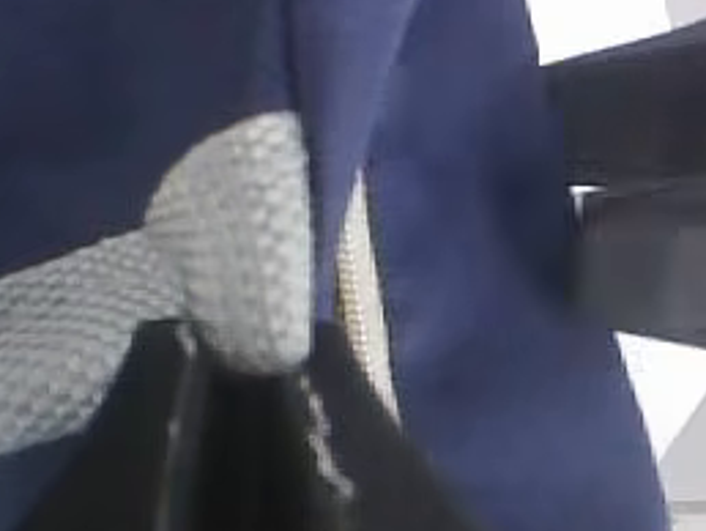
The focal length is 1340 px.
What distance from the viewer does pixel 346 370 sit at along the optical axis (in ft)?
0.353

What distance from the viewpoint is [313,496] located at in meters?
0.091

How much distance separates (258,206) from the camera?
107mm

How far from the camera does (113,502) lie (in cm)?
8.8

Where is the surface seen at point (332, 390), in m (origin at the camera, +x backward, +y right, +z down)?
(-0.104, -0.002, 0.009)

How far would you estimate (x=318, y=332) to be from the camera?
11.6 centimetres

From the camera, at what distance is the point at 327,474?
3.65 inches

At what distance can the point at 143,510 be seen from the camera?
0.284ft

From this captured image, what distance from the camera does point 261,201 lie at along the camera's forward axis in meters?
0.107

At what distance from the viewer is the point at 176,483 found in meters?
0.090
